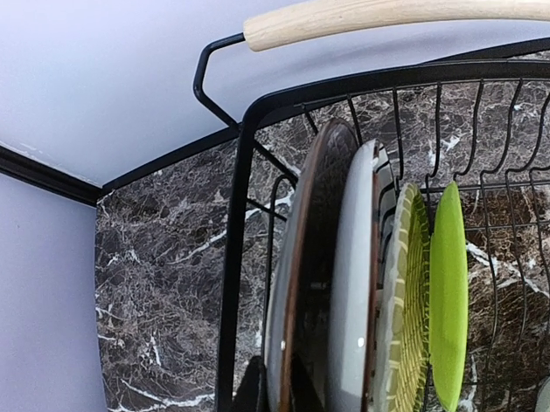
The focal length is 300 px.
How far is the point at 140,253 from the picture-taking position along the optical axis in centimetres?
37.9

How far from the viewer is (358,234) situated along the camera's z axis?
9.2cm

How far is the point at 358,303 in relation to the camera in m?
0.08

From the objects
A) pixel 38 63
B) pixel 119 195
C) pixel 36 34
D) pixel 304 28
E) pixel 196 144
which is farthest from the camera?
pixel 119 195

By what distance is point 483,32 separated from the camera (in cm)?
25.3

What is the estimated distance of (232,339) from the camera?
14.2 cm

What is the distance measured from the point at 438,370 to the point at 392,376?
63 millimetres

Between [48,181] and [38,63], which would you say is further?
[48,181]

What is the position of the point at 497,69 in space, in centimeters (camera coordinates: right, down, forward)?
(12.0, -7.3, 11.9)

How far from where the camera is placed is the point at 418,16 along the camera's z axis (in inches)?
3.92

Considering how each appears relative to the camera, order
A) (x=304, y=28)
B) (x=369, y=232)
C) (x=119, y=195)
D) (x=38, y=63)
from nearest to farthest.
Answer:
(x=369, y=232) < (x=304, y=28) < (x=38, y=63) < (x=119, y=195)

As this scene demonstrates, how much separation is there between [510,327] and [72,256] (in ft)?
1.99

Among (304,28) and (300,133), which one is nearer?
(304,28)

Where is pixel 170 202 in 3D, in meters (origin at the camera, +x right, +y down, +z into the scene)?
(-0.137, -0.004, 0.378)

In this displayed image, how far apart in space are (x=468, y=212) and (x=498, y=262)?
0.181 feet

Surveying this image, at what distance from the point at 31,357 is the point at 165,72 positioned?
437mm

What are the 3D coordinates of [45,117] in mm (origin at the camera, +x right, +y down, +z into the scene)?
(-294, -115, 296)

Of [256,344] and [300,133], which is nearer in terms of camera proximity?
[256,344]

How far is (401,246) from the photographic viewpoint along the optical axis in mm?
109

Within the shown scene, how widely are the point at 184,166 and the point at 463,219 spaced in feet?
1.10

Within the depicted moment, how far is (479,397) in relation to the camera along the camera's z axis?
18.6 centimetres

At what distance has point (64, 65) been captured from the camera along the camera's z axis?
23.6cm

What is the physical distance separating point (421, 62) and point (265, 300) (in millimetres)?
328
